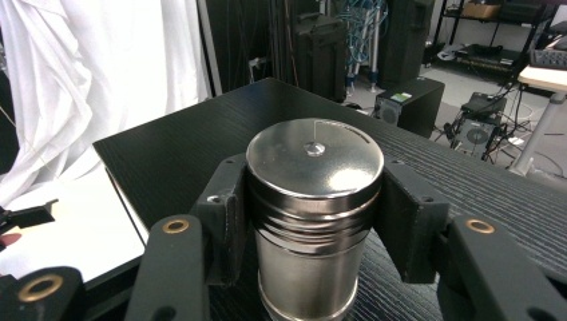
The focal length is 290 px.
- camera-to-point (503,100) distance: 136.0 cm
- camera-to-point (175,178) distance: 20.4 cm
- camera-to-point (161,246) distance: 6.0 cm
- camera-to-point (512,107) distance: 200.5 cm
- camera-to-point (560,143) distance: 167.7 cm
